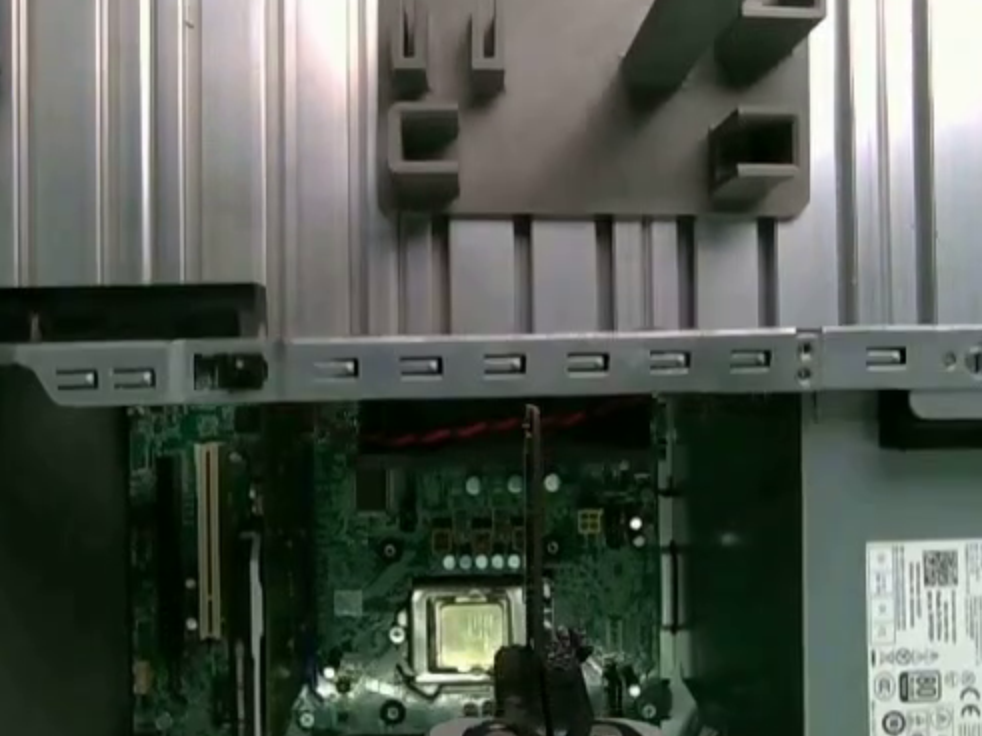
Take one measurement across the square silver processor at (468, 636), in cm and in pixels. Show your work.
Physical span: about 4.6 cm
Endpoints: (468, 583), (468, 683)
Apparent span = 683 - 583 = 100 px
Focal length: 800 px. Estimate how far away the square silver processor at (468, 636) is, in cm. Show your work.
Distance = focal length * physical span / apparent span = 800 * 4.6 / 100 = 36.8 cm
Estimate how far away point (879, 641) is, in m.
0.228
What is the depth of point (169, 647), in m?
0.358
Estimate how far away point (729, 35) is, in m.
0.366
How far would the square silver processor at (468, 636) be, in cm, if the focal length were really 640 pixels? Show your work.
Distance = focal length * physical span / apparent span = 640 * 4.6 / 100 = 29.4 cm
